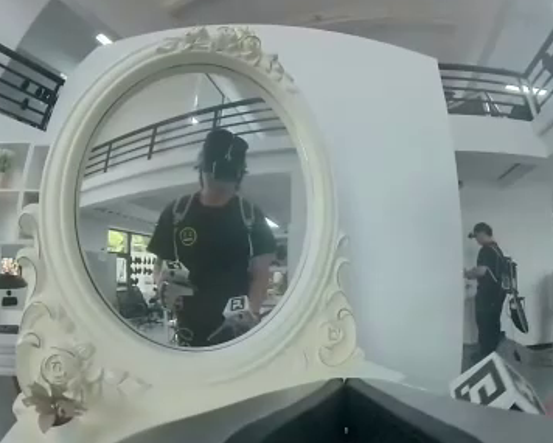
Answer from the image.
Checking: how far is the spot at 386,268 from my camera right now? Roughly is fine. About 0.62 m
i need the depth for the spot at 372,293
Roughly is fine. About 0.61 m
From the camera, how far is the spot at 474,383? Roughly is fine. About 0.13 m
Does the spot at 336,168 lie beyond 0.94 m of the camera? No
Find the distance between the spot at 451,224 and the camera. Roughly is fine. About 0.57 m
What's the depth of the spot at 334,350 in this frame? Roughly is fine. About 0.45 m
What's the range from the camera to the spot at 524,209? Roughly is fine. About 1.97 m
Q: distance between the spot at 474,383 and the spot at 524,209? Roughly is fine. About 3.45 m
